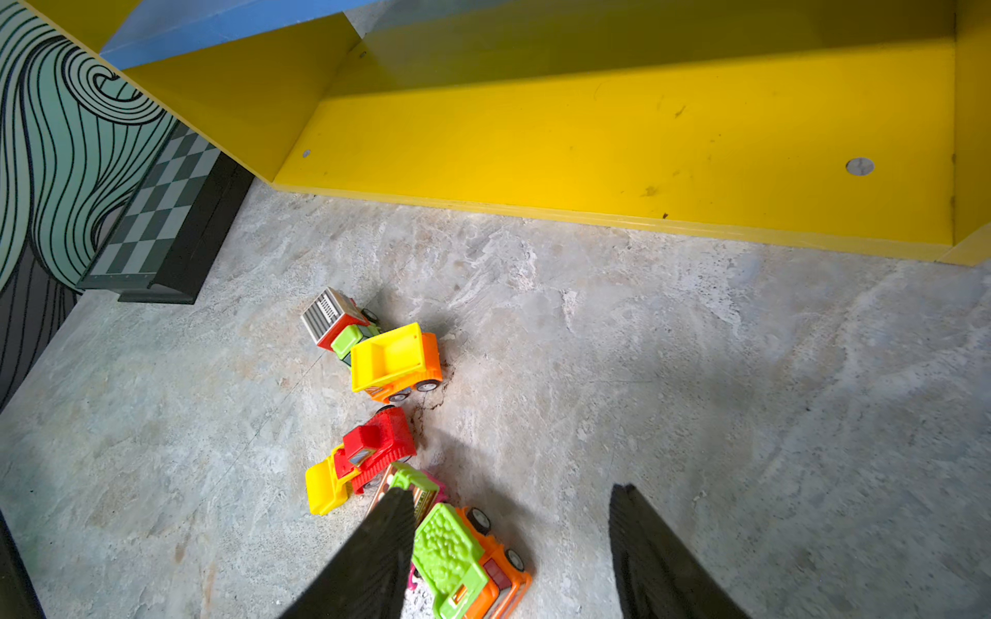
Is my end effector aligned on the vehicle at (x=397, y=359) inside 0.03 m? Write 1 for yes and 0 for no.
0
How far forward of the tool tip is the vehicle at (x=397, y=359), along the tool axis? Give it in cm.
10.2
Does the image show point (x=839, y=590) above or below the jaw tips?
below
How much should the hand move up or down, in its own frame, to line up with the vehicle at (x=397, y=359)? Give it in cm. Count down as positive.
2.7
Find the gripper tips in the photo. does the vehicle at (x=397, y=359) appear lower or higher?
higher
